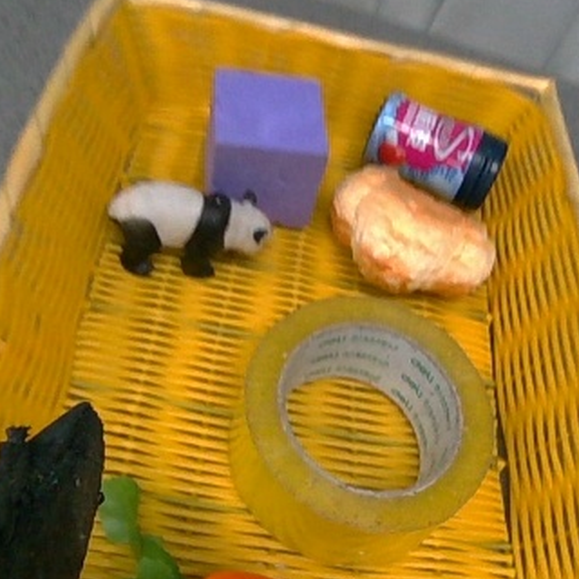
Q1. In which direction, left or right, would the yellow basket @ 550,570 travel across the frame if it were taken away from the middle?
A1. right

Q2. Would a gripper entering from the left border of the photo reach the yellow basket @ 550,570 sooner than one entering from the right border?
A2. no

